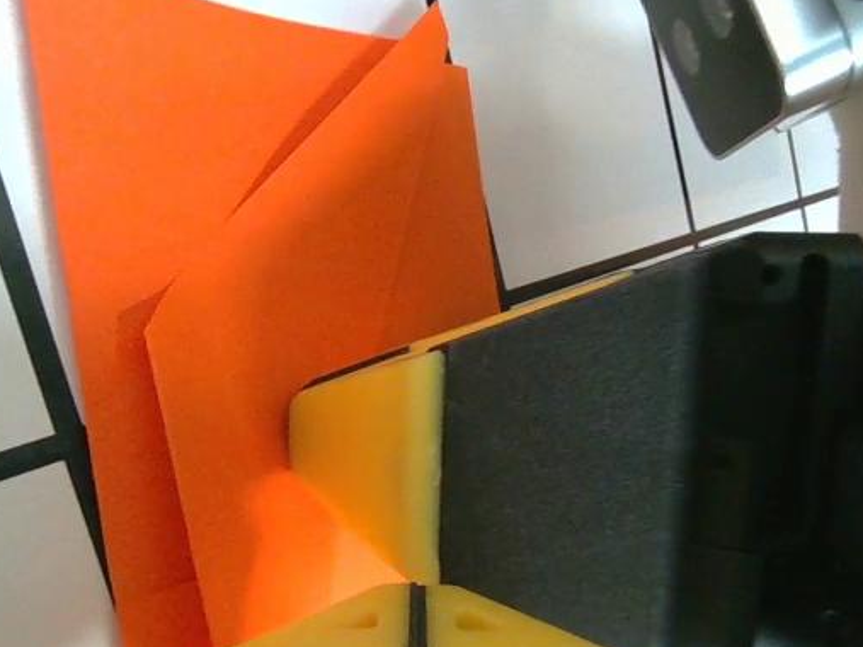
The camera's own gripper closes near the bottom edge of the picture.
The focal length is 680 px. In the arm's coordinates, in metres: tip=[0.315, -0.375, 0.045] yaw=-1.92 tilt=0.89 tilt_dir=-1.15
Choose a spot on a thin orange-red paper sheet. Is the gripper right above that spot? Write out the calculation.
Thin orange-red paper sheet: at (269, 198)
Spot straight below the gripper: (285, 578)
Gap right in the image ≈ -0.006 m
Gap up in the image ≈ 0.068 m
Image right, in the arm's axes = (cos(yaw), sin(yaw)) = (cos(-1.92), sin(-1.92)) = (-0.342, -0.940)
Image up, in the arm's axes = (-sin(yaw), cos(yaw)) = (0.940, -0.342)
Move = gap right × image right + gap up × image up = -0.006 × (-0.342, -0.940) + 0.068 × (0.940, -0.342) = (0.066, -0.018) m
New position = tip + move = (0.315, -0.375) + (0.066, -0.018) = (0.381, -0.393) m
Length of the move = √(0.066² + (-0.018)²) = 0.068 m
Lined up (within 0.02 m)? 0.068 ≥ 0.02, so no
